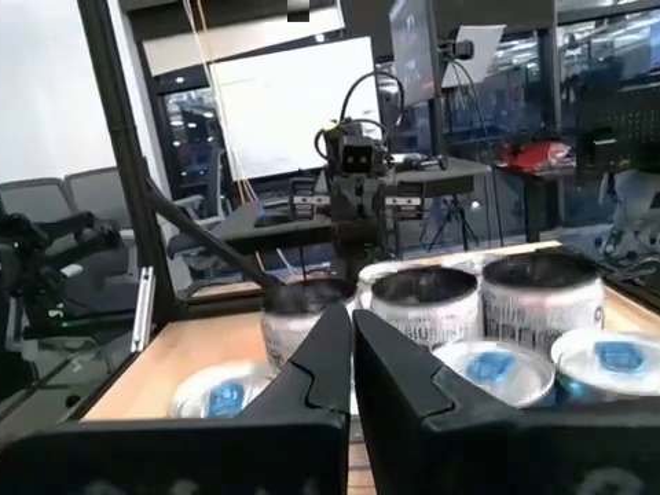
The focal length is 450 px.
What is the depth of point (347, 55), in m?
3.490
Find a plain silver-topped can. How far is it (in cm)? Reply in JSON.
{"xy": [616, 365], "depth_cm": 17.7}
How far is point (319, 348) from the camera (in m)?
0.081
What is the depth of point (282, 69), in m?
3.563
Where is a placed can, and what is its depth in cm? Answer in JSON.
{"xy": [509, 370], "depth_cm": 18.7}
